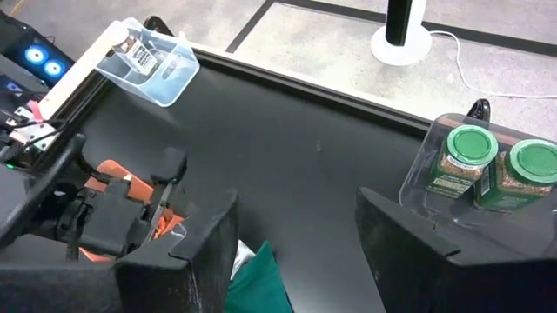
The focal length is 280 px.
Question for the scene: gripper goes 100 millimeters ahead in its facing direction — is the green-capped jar at x=468, y=149 still beyond it? True or false?
Answer:
true
How big is the sideways gap from the hand to the green-capped jar at x=468, y=149, and which way? (Unit: millimeters) Number only. Count right as positive.
Answer:
179
